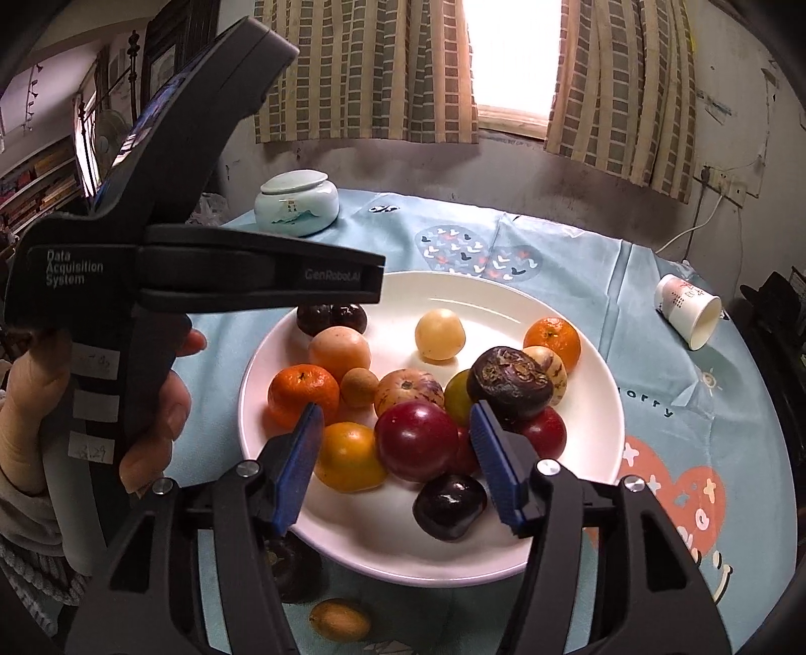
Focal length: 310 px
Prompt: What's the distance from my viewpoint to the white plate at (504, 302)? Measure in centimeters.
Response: roughly 26.9 cm

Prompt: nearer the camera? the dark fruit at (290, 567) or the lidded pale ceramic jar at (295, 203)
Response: the dark fruit

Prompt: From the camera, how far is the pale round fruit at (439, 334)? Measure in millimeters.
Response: roughly 224 mm

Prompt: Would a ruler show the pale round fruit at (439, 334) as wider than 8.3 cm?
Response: no

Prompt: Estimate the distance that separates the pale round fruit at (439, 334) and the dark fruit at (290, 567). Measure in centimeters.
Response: roughly 17.8 cm

